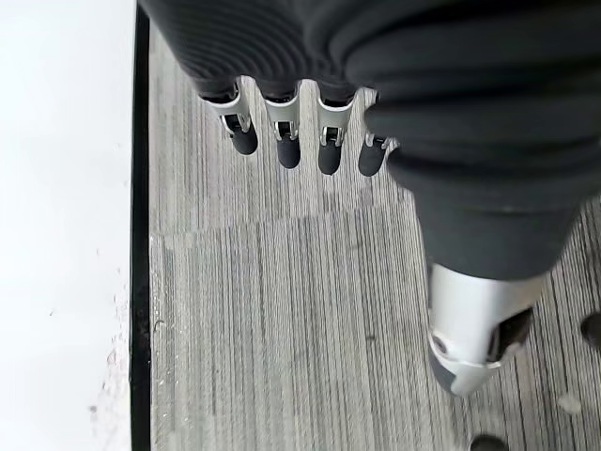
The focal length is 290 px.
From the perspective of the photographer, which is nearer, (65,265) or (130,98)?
(65,265)

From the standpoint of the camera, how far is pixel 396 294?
20.55 inches

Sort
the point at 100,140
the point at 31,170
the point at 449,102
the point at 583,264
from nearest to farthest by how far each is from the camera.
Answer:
the point at 449,102, the point at 583,264, the point at 31,170, the point at 100,140

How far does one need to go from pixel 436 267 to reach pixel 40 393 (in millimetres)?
706

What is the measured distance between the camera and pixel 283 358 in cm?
58.8

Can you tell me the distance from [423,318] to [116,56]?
91.7 cm

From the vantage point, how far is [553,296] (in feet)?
1.424

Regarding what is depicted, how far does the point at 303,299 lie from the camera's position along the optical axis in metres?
0.586

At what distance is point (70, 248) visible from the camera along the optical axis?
1.887 ft

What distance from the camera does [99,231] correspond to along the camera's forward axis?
0.625m

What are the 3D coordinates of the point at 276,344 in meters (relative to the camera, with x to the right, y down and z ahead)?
(-0.064, 0.208, 0.596)

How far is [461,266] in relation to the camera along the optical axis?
0.062 m

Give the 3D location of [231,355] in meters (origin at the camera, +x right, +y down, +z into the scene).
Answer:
(-0.166, 0.245, 0.633)

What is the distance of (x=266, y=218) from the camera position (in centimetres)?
63.9

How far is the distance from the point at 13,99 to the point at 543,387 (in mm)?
1007

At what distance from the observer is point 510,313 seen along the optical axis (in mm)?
64

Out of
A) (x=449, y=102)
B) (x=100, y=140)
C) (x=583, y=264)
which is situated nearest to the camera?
(x=449, y=102)

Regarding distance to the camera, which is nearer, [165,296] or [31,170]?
[31,170]

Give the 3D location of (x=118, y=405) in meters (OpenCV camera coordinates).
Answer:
(-0.399, 0.343, 0.612)

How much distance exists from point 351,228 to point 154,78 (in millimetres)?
738

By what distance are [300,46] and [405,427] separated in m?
0.580

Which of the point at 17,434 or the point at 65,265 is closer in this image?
the point at 17,434

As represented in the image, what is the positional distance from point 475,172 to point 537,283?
0.096ft
